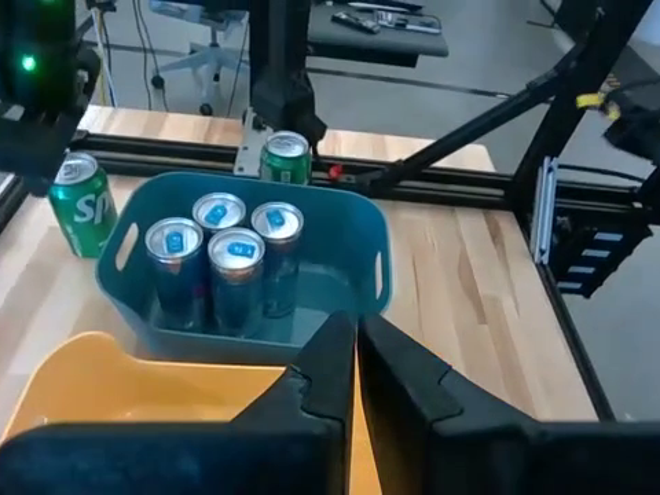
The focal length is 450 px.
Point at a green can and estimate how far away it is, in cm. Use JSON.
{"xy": [81, 200], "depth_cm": 47.9}
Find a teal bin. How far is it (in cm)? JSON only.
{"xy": [344, 283], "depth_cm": 56.6}
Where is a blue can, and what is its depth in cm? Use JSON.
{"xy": [172, 238], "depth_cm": 41.2}
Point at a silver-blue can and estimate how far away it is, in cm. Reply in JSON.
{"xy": [277, 217], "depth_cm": 44.5}
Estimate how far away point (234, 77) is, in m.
2.48
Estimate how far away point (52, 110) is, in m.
0.37
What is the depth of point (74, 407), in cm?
36.4
